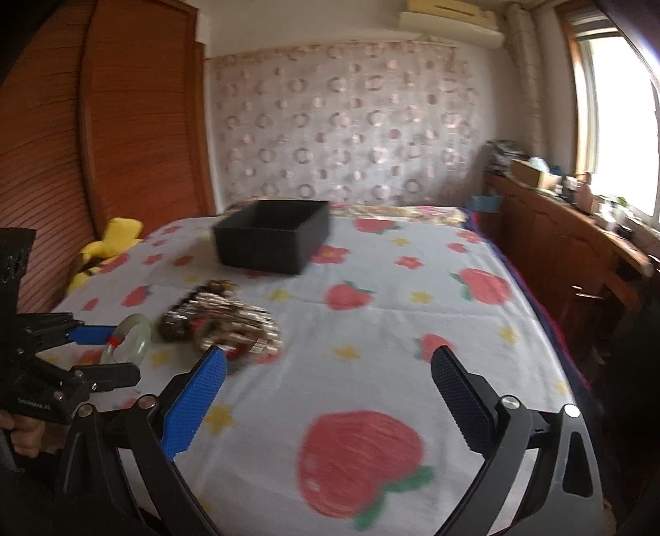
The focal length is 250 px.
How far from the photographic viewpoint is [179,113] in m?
0.945

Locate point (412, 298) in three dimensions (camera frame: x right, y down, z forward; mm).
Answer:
(87, 21, 254)

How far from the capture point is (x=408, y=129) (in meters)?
1.735

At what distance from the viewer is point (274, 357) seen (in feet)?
0.635

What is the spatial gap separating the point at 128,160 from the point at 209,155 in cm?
148.9

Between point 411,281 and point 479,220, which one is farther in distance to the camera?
point 479,220

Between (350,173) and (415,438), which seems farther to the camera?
(350,173)

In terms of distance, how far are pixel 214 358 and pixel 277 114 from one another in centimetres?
226.0

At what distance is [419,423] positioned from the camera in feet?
0.455

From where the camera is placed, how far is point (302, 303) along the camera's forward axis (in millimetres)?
253

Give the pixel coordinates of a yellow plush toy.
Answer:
(111, 241)

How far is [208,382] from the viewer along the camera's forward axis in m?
0.089

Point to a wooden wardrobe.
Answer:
(103, 136)

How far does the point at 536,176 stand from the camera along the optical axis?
1.118 m

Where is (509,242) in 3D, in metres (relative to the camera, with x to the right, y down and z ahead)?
(1.281, -0.252, 1.458)

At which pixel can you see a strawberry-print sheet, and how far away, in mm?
[392, 313], 235 mm

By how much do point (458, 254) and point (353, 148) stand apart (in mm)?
1879

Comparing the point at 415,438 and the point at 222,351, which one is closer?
the point at 222,351

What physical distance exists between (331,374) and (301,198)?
85.68 inches

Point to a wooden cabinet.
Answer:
[557,243]

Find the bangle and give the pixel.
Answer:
(132,334)

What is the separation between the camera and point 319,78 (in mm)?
1602
